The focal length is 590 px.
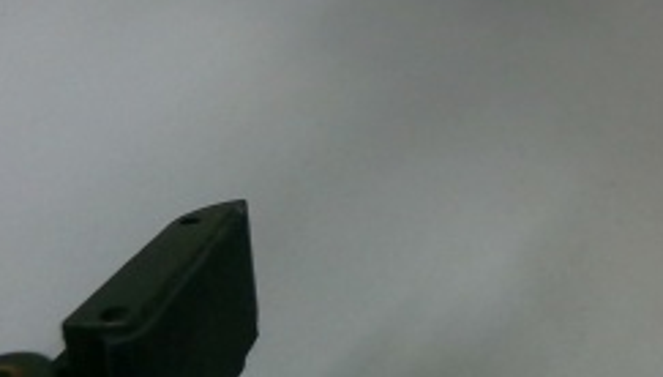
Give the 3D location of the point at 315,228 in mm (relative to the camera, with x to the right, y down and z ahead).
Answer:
(-4, 10, 156)

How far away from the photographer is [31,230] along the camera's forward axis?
0.165m

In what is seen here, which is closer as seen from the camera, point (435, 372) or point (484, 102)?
point (435, 372)

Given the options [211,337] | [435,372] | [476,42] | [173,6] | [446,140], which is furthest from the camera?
[173,6]

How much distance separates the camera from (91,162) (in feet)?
0.578

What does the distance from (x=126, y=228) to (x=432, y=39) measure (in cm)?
10.8

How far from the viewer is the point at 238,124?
17.9cm

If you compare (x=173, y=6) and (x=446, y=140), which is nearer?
(x=446, y=140)

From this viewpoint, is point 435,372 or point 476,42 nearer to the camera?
point 435,372

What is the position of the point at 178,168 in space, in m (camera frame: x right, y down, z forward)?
(-0.041, -0.006, 0.172)

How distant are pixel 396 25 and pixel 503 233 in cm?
8.5

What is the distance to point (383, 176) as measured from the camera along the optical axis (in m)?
0.163

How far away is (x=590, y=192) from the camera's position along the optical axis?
15.3 cm

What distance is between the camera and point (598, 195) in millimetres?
153

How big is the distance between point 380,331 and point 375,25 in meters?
0.106

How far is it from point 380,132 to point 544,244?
57 mm

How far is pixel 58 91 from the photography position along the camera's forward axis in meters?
0.193

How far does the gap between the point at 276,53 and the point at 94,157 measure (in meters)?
0.062

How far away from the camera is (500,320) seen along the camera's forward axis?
13.6 cm

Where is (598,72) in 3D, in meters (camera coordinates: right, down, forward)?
(0.085, -0.037, 0.178)

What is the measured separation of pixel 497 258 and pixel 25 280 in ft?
0.381

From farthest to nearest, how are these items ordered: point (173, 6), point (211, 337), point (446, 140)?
1. point (173, 6)
2. point (446, 140)
3. point (211, 337)

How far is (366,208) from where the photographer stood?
158mm
